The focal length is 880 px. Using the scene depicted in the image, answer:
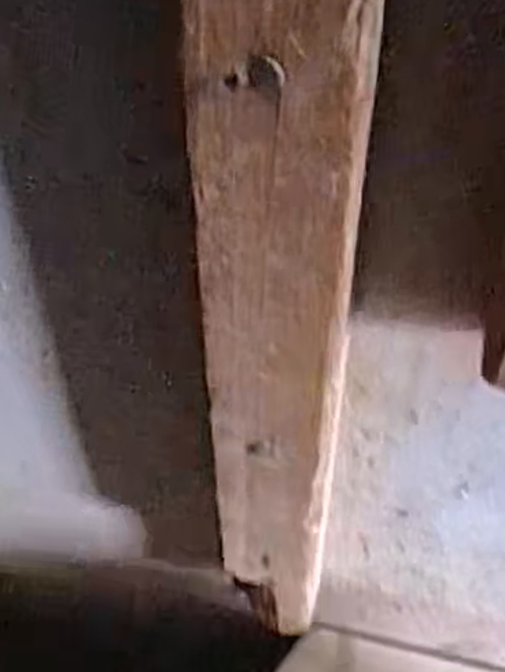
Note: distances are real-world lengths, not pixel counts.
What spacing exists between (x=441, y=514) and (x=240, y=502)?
0.076 meters

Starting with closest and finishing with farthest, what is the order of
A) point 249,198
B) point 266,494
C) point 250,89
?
point 250,89 < point 249,198 < point 266,494

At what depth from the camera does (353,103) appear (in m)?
0.162

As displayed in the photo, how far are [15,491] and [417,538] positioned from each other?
0.181 metres

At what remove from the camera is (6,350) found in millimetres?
315

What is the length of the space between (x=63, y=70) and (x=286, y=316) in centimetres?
8.1

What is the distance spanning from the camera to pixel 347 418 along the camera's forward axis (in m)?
0.297

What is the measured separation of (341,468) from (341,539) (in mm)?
58

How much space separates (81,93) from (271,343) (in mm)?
80

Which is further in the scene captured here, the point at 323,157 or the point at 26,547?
the point at 26,547

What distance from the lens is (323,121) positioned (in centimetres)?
16.6

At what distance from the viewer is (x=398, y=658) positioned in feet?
1.404

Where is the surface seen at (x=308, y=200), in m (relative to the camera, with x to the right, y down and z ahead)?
(0.012, -0.029, 0.187)

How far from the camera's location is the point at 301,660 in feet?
1.400

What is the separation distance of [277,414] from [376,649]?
21.5 centimetres

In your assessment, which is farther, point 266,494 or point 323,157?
point 266,494

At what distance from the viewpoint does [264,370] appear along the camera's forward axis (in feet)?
0.793

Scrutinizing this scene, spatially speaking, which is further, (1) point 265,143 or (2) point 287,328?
(2) point 287,328

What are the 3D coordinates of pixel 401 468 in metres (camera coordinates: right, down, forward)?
(0.052, 0.045, 0.314)

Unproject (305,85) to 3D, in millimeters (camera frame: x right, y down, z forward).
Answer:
(10, -47, 160)

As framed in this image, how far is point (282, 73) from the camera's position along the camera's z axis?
0.524ft

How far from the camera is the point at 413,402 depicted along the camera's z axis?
28.3 centimetres

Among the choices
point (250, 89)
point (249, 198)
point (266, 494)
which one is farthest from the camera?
point (266, 494)
